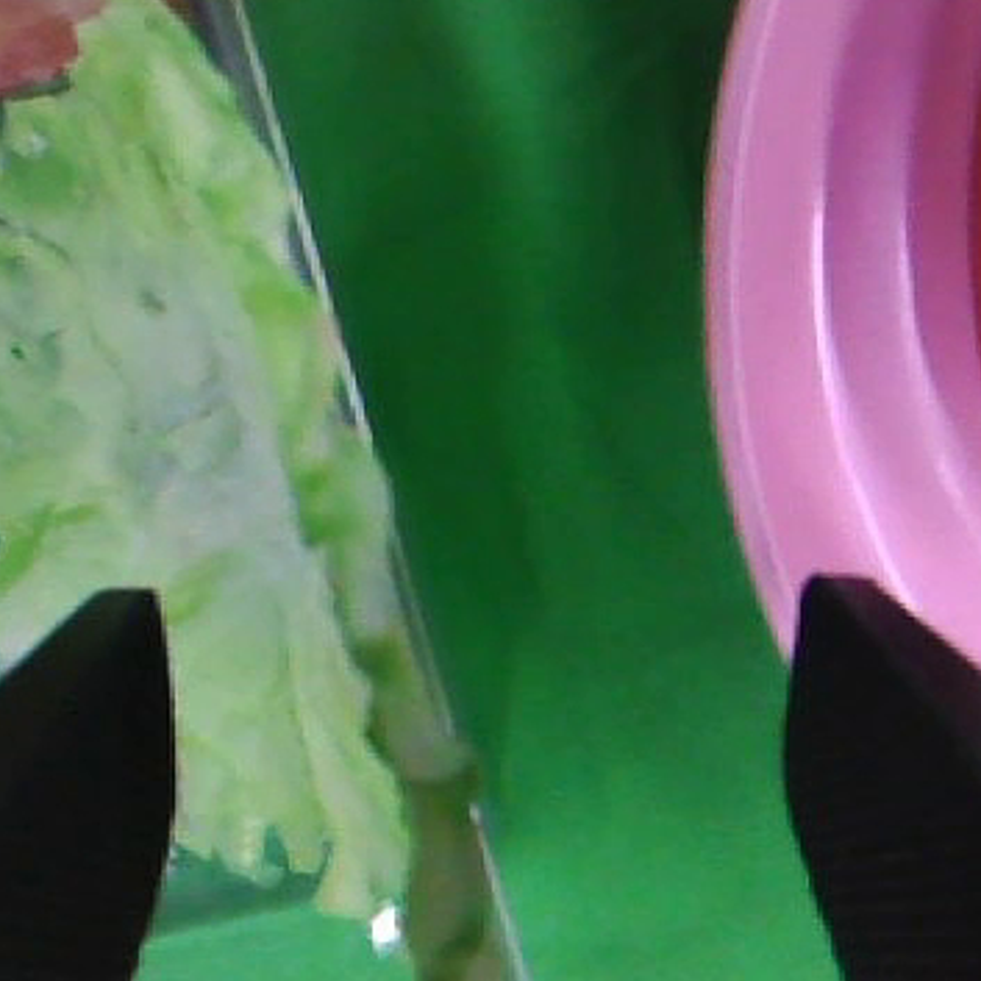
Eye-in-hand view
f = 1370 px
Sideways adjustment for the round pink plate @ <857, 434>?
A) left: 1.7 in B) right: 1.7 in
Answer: B
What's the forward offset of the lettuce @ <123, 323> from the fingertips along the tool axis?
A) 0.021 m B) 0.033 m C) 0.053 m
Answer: C
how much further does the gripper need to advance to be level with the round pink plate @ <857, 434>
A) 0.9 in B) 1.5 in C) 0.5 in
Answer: B
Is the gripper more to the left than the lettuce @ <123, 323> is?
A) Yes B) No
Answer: B
